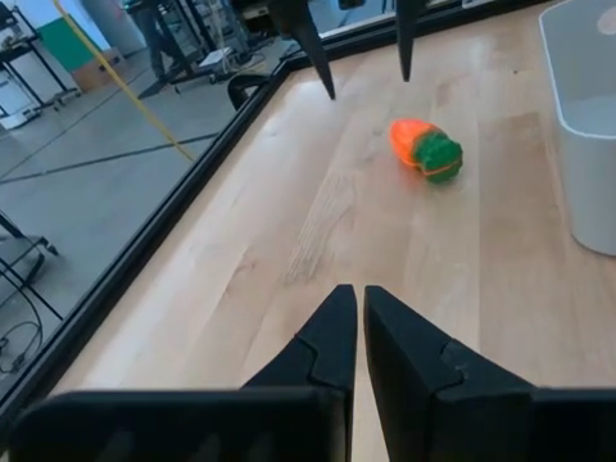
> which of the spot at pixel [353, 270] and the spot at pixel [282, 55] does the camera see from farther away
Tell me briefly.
The farther one is the spot at pixel [282, 55].
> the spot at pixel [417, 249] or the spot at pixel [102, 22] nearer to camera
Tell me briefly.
The spot at pixel [417, 249] is nearer the lens.
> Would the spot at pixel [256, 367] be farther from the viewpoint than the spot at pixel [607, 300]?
Yes
